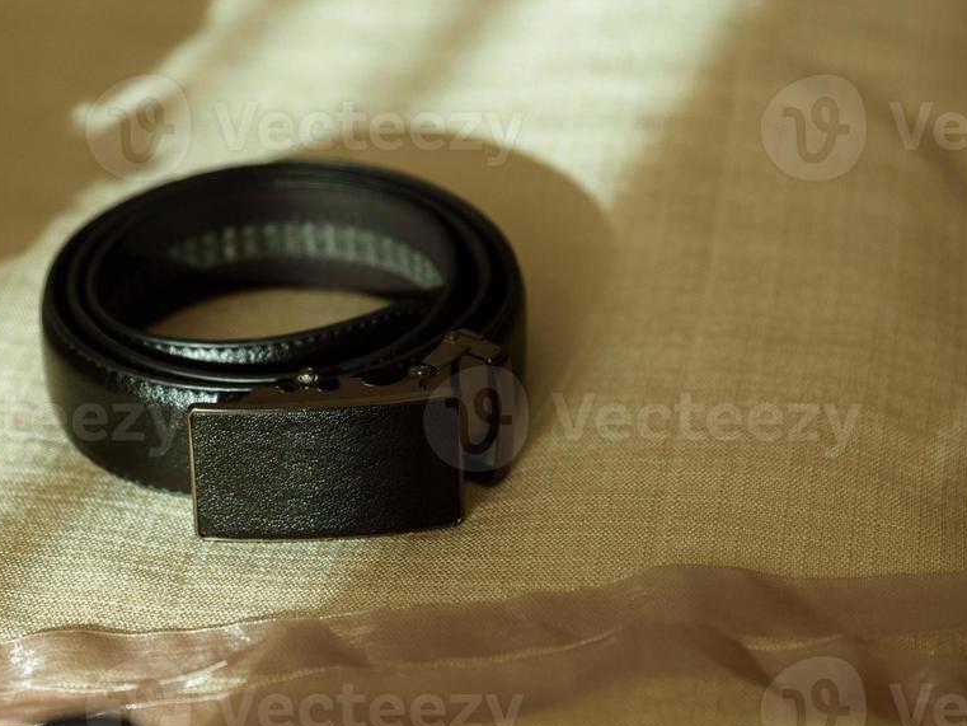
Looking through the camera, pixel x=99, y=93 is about 0.786 m away.
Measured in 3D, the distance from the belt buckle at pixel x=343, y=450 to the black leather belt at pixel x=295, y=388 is 0.020 m.
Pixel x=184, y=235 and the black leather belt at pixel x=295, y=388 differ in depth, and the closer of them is the black leather belt at pixel x=295, y=388.
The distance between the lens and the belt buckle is 0.571 m.
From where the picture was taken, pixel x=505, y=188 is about 0.716 m away.
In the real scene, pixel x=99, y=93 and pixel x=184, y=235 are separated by 0.121 m, point to point.
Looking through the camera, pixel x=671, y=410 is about 0.622 m away.
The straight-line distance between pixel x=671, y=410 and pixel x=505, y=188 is 0.119 m.
